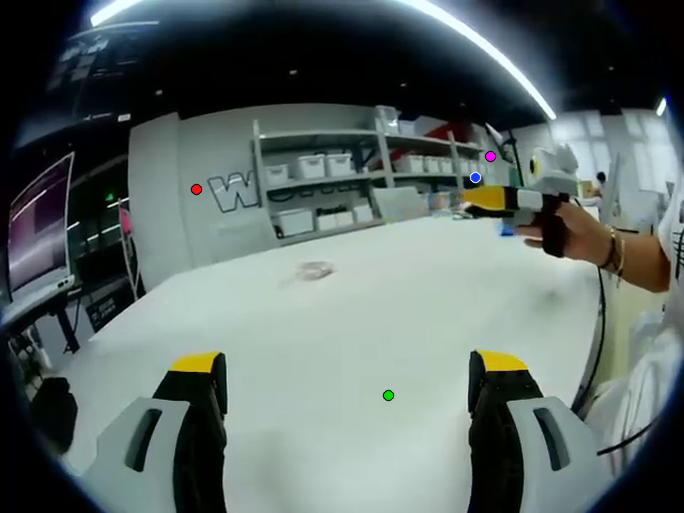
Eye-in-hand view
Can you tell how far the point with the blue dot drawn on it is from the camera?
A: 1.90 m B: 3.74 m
B: 3.74 m
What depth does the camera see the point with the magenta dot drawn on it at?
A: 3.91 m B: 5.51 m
A: 3.91 m
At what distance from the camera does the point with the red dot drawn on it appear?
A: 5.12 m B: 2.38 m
B: 2.38 m
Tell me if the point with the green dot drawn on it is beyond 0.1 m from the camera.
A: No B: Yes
B: Yes
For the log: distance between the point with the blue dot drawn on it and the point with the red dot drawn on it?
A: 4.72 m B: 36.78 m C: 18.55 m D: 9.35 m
A: 4.72 m
